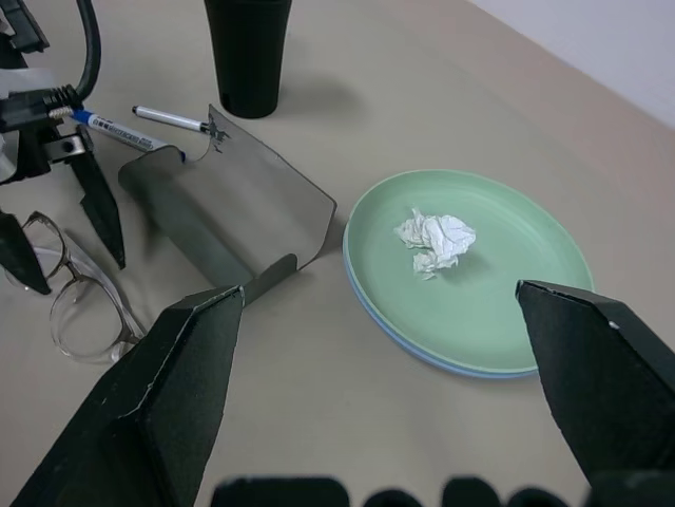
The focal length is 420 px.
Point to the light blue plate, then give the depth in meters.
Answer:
[392,336], 0.273 meters

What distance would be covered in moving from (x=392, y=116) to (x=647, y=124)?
364 millimetres

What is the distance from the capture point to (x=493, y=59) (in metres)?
0.589

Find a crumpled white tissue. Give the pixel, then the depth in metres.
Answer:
(435, 238), 0.313 metres

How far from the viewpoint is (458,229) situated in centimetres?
30.6

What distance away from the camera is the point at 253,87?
15.59 inches

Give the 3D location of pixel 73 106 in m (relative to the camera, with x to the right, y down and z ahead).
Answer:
(-0.143, -0.082, 0.229)

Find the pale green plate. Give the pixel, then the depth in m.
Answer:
[487, 301], 0.315 m

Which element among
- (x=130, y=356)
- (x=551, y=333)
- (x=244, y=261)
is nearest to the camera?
(x=130, y=356)

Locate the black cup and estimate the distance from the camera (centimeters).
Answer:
(250, 54), 37.0 centimeters

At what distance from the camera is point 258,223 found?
1.093ft

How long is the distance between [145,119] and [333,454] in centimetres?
34.0

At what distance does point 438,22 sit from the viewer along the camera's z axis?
0.636 metres

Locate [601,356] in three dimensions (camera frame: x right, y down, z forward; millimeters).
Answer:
(47, 18, 72)

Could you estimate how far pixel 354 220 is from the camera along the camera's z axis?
1.052 ft

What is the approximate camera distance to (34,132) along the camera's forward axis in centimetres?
22.8

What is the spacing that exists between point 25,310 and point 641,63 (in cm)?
73.3

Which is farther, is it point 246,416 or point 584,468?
point 246,416

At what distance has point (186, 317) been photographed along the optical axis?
76mm

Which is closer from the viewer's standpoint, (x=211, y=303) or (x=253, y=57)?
(x=211, y=303)

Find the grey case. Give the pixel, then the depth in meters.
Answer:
(227, 217), 0.328 meters

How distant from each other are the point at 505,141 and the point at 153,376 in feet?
1.586
